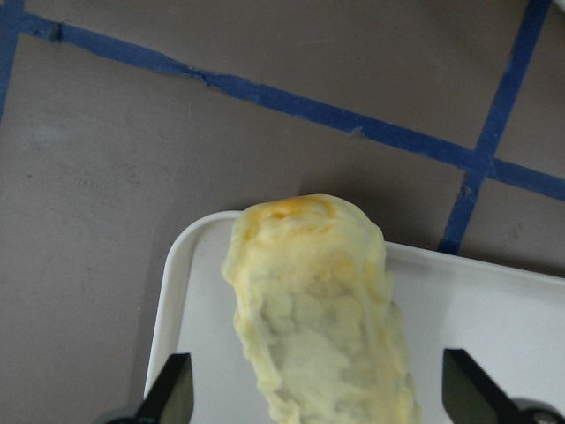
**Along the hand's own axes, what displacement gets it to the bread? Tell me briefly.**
Travel 0.2 centimeters right, 1.7 centimeters up and 0.1 centimeters forward.

